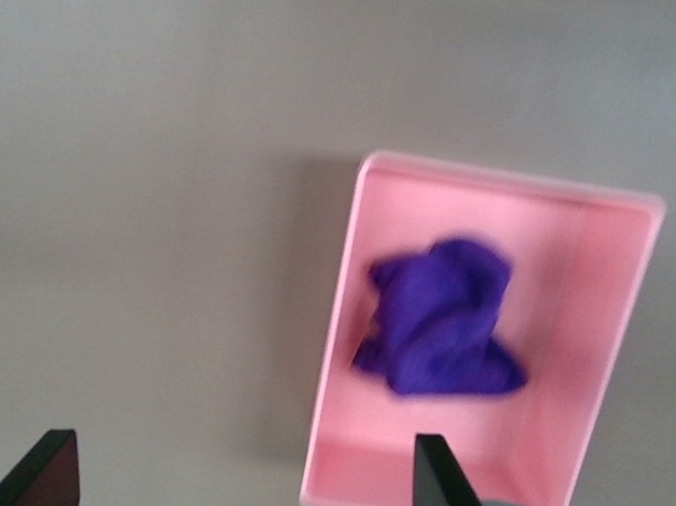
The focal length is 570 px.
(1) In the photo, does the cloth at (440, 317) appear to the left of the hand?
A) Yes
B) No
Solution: B
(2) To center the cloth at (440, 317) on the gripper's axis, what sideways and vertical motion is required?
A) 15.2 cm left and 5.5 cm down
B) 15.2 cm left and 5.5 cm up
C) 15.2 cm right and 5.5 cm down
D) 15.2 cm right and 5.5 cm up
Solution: C
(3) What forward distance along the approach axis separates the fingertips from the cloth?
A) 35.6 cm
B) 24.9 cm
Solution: A
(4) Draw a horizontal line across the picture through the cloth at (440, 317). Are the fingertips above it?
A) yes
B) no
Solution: B
